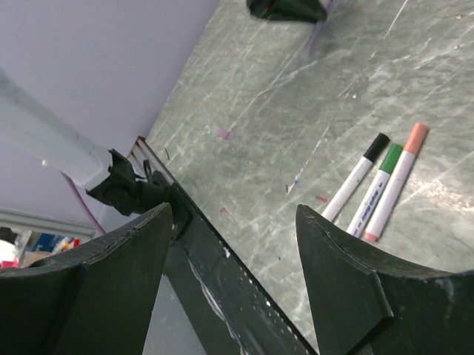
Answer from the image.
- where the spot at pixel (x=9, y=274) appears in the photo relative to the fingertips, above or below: below
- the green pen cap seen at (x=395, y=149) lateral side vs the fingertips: right
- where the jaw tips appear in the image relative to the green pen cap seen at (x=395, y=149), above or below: below
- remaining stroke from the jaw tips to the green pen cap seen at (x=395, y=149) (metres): 0.12
